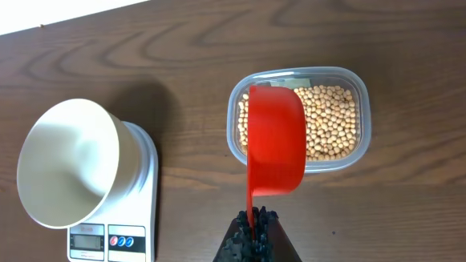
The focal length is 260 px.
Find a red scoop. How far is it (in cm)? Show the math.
Position in the image: (275, 148)
Opposite edges: (248, 161), (304, 162)
Size in pixels = sqrt((304 - 248)**2 + (162 - 161)**2) = 56 px
Actual size ~ 2.2 cm
Depth = focal length * actual size / size in pixels = 260 * 2.2 / 56 = 10.2 cm
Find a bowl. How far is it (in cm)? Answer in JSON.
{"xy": [68, 160], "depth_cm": 40.1}
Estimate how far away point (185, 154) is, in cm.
40.4
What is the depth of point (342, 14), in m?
0.382
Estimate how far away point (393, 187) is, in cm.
32.0
